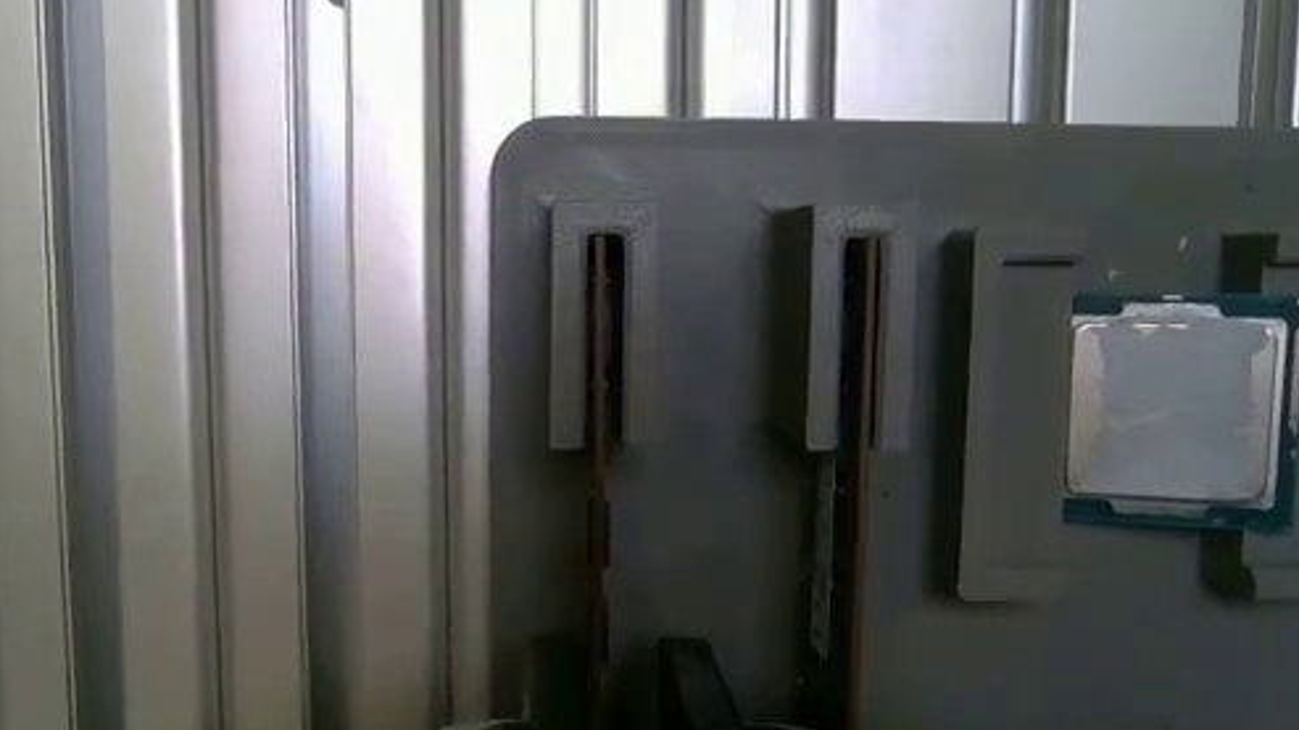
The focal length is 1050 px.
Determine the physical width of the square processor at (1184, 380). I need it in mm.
A gripper closing on the square processor at (1184, 380) needs an opening of about 34mm.
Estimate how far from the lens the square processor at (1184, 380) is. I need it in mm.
The range from the camera to the square processor at (1184, 380) is 161mm.
